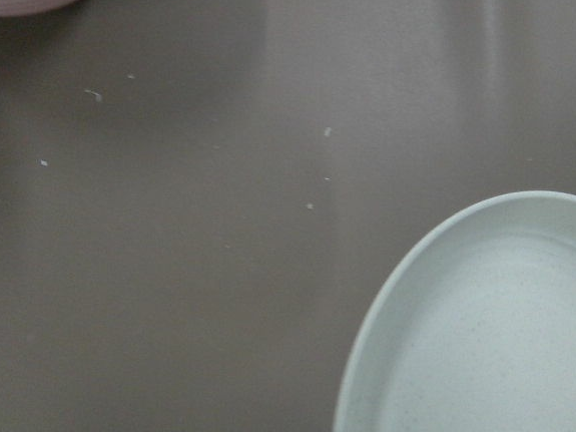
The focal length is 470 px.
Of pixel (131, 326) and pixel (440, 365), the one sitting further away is pixel (131, 326).
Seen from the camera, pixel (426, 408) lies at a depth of 6.9 inches.
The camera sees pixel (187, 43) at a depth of 13.2 inches.
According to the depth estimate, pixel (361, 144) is 14.2 inches from the camera.
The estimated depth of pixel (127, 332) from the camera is 11.8 inches.
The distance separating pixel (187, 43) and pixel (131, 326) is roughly 7.8 inches.
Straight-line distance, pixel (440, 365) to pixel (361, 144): 8.4 inches.
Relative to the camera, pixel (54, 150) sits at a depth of 11.9 inches.
